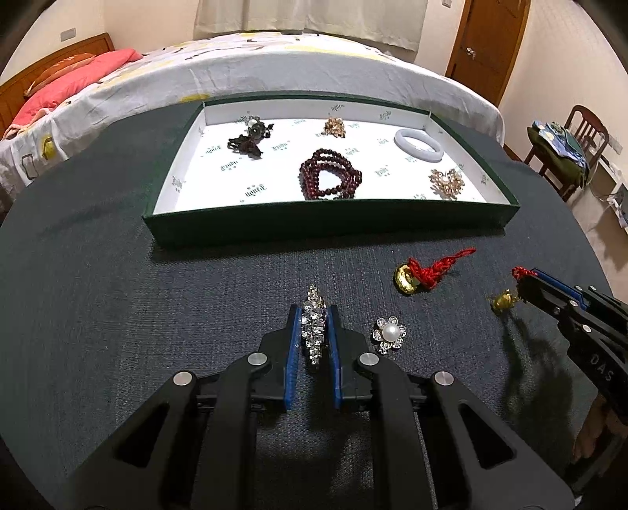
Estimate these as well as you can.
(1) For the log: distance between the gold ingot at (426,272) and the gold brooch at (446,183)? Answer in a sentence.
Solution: The distance from the gold ingot at (426,272) to the gold brooch at (446,183) is 119 millimeters.
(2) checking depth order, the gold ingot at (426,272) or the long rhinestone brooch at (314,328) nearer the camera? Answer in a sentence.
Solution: Between the gold ingot at (426,272) and the long rhinestone brooch at (314,328), the one that comes first in depth is the long rhinestone brooch.
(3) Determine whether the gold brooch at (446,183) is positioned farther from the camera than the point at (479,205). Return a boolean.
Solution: true
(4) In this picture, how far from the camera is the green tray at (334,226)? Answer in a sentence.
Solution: The green tray at (334,226) sits 159 millimeters from the camera.
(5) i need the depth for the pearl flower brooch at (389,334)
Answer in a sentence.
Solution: The z-distance from the camera to the pearl flower brooch at (389,334) is 124 millimeters.
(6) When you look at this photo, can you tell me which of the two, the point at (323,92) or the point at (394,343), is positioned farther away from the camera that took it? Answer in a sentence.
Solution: Checking the point at (323,92) against the point at (394,343), the farther from the camera turns out to be the point at (323,92).
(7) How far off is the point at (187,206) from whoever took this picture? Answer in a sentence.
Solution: Seen from the camera, the point at (187,206) lies at a depth of 171 millimeters.
